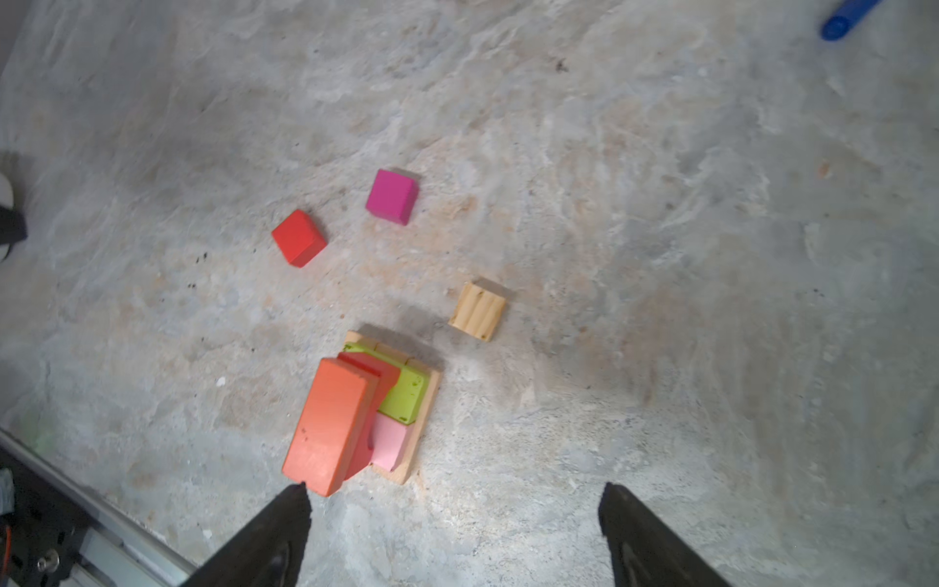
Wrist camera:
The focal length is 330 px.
Input: Which way, right or left, should the view swing so the shot moves off the small tan block @ <478, 311> and onto the orange brick @ <333, 421>?
Output: Left
Input: Tap the small tan block @ <478, 311> on its left side, camera view. Does the small tan block @ <478, 311> end up closer or farther, relative to the orange brick @ <333, 421>?
Output: Farther
Input: If the picture were flipped upside down, would the magenta cube @ <391, 196> be below the orange brick @ <333, 421>?
Output: Yes
Input: Suppose the wrist-camera picture is spun 180 degrees. Of the orange brick @ <333, 421> or the magenta cube @ <391, 196>, which ends up closer to the image's top?
Output: The orange brick
